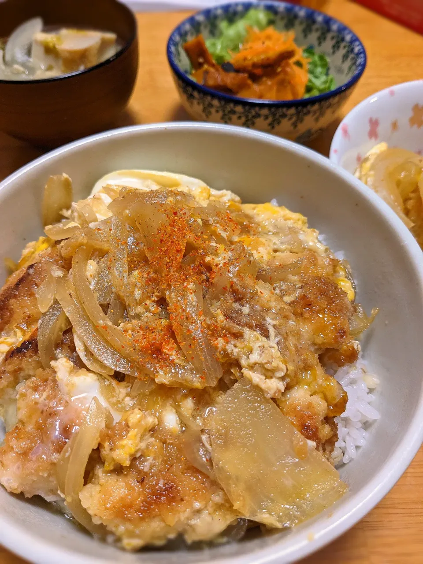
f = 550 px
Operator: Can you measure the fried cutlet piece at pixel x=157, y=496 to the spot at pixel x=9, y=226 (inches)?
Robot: Roughly 5.6 inches.
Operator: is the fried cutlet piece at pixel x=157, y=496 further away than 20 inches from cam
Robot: No.
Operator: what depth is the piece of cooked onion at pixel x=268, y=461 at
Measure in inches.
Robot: Roughly 7.5 inches.
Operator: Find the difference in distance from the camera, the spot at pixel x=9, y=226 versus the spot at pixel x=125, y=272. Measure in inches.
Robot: Roughly 1.5 inches.
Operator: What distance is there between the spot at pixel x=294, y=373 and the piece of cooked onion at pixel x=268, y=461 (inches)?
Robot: Roughly 1.3 inches.
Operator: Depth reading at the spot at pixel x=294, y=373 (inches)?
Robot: Roughly 8.0 inches.
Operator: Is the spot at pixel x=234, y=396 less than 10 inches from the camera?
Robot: Yes.
